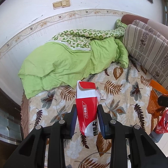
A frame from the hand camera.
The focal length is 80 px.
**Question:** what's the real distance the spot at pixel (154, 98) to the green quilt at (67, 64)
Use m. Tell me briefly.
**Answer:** Between the spot at pixel (154, 98) and the green quilt at (67, 64), the distance is 0.554 metres.

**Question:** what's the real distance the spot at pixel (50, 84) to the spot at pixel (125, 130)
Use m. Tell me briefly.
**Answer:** Between the spot at pixel (50, 84) and the spot at pixel (125, 130), the distance is 0.598 metres.

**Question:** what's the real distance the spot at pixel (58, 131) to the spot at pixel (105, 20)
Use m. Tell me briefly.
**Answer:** Between the spot at pixel (58, 131) and the spot at pixel (105, 20), the distance is 1.141 metres.

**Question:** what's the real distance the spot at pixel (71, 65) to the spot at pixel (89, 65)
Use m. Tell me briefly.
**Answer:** Between the spot at pixel (71, 65) and the spot at pixel (89, 65), the distance is 0.176 metres.

